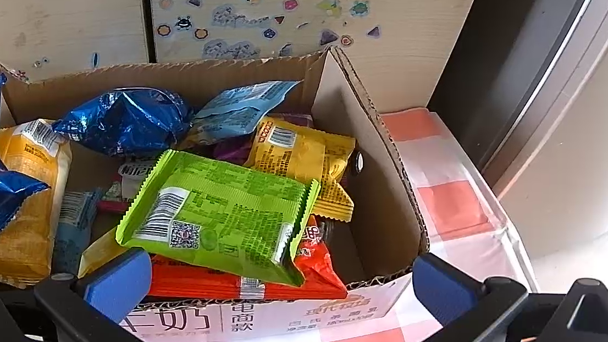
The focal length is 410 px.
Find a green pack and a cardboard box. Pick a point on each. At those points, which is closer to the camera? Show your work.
Green pack: pixel (222, 216), depth ≈ 17.5 cm
Cardboard box: pixel (376, 157), depth ≈ 25.3 cm
Depths: 17.5 < 25.3
Closer: green pack
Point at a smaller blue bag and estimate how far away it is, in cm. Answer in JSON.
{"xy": [123, 121], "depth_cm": 25.2}
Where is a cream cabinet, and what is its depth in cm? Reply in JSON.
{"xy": [293, 2], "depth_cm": 28.7}
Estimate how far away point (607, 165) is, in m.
0.38
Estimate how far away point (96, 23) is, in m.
0.27
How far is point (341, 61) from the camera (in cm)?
30.5
